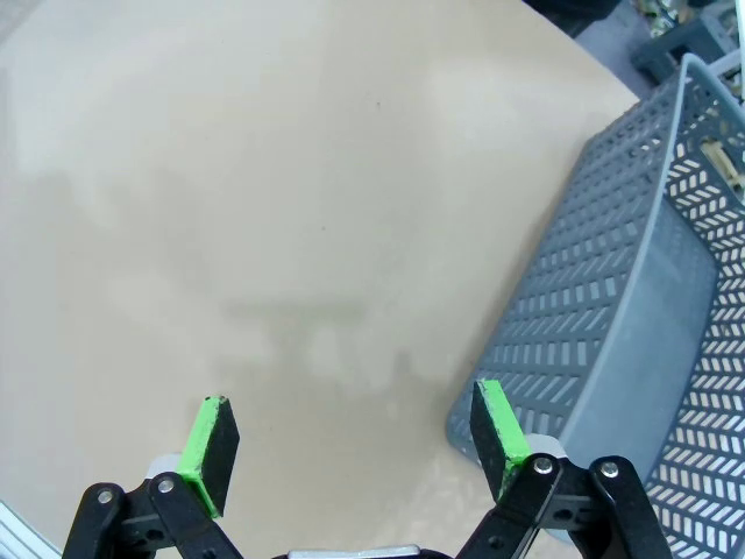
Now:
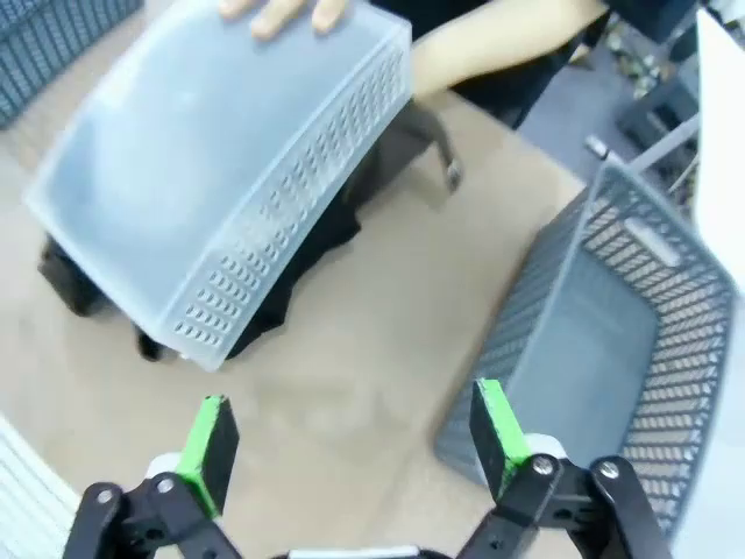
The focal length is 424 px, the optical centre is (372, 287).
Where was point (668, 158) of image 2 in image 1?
hidden
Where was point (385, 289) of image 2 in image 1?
[383, 200]
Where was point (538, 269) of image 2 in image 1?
[602, 185]
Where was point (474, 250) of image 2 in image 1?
[507, 155]
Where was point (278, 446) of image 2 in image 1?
hidden
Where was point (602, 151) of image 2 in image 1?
hidden
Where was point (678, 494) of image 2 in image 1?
[743, 500]
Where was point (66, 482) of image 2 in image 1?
out of view
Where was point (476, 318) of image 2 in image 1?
[509, 248]
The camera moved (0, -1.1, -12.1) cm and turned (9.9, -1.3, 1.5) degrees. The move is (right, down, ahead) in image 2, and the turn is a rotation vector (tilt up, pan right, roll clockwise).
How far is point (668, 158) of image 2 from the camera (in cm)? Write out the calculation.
Same point in image 1: hidden, so can't triangulate
Estimated depth ≈ 177.7 cm
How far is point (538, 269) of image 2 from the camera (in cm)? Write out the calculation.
Same point in image 1: (602, 185)
Lens distortion: too large to triangulate
Estimated depth ≈ 35.9 cm
